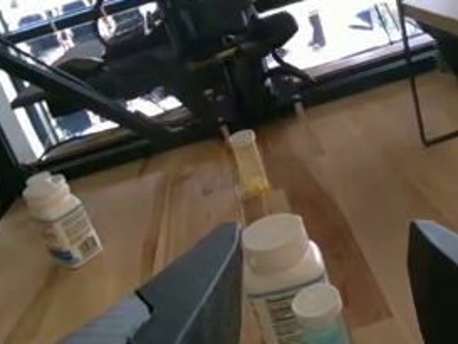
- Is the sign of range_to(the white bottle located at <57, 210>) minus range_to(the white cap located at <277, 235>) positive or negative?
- Positive
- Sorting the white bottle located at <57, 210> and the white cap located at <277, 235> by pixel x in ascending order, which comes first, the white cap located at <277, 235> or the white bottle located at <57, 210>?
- The white bottle
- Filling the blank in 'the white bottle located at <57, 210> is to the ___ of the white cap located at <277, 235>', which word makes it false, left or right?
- Right
